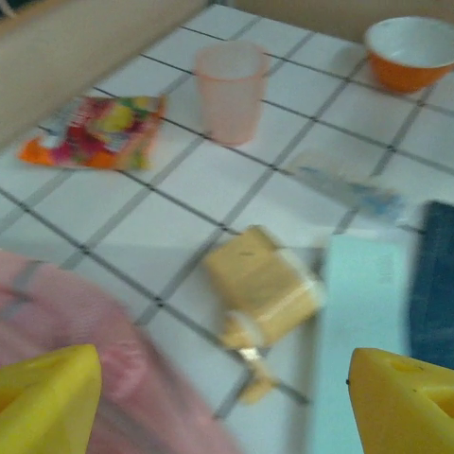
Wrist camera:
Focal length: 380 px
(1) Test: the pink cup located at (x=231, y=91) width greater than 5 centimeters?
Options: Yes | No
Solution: Yes
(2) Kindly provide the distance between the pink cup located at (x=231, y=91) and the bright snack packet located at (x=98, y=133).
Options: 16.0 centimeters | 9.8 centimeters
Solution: 16.0 centimeters
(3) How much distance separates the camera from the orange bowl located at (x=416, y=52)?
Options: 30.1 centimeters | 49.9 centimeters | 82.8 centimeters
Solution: 49.9 centimeters
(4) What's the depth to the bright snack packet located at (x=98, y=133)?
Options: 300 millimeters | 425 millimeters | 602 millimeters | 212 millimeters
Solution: 425 millimeters
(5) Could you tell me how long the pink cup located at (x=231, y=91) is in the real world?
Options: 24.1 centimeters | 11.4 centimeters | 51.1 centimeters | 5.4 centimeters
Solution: 11.4 centimeters
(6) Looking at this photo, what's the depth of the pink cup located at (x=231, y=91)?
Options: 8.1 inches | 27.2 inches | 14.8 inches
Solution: 14.8 inches
